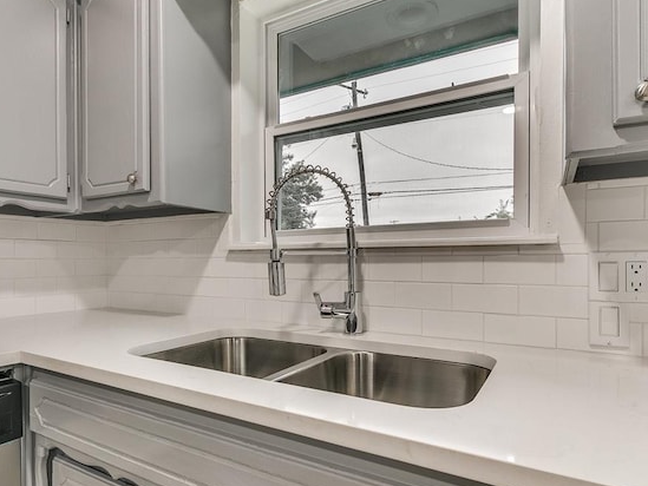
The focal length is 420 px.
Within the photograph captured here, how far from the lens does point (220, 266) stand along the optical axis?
1.67 m

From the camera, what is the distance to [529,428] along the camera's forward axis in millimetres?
610

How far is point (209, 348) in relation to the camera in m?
1.39

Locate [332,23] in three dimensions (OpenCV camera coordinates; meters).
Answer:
(0.03, -0.87, 1.67)

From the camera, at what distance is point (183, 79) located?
1494 millimetres

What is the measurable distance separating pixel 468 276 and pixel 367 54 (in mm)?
928

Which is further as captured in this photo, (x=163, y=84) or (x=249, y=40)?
(x=249, y=40)

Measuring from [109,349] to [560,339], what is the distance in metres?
1.19

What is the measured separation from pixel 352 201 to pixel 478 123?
1.59 feet

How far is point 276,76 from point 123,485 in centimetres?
154

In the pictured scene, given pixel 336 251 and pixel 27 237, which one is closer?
pixel 336 251

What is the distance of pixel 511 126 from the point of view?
4.29 feet

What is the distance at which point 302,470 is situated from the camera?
703 millimetres

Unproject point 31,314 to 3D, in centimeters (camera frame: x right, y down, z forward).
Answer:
(-126, 31, 173)

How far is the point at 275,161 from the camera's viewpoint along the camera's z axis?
1.74 metres

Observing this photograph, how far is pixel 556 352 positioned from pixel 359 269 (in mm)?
594

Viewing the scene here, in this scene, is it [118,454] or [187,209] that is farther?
[187,209]

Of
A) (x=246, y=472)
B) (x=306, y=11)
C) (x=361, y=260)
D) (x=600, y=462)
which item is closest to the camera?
(x=600, y=462)

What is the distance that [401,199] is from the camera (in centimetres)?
147

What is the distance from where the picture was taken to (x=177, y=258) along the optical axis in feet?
5.86

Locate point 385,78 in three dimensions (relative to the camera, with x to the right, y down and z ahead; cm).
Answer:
(22, -60, 155)

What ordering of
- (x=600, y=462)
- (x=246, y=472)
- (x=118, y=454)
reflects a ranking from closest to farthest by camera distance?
(x=600, y=462)
(x=246, y=472)
(x=118, y=454)

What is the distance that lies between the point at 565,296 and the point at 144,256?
1.67 m
